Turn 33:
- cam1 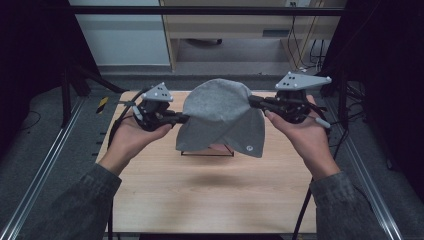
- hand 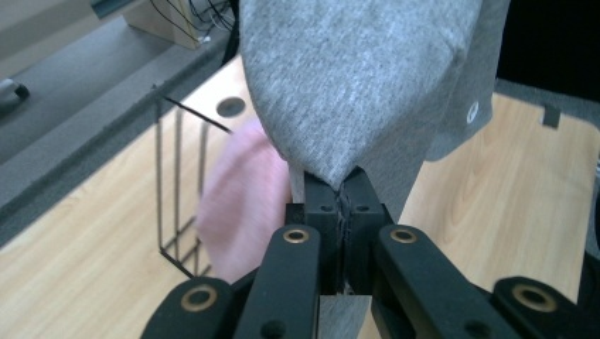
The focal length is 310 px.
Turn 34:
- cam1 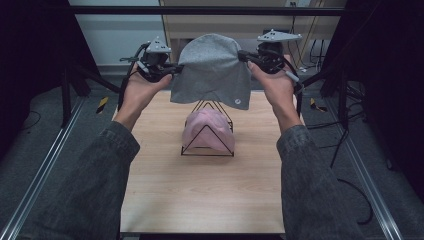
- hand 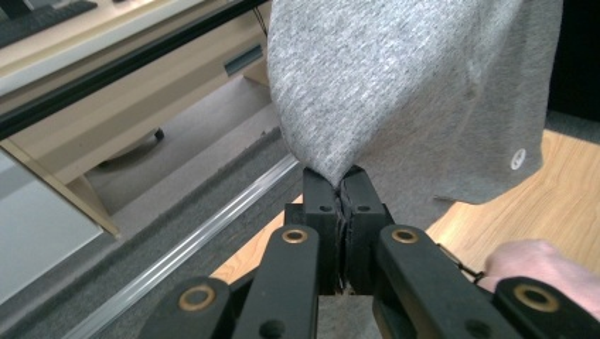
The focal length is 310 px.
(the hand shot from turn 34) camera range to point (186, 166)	61 in.
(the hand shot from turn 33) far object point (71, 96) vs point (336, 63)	Point (71, 96).
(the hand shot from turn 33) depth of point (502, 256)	14 in.
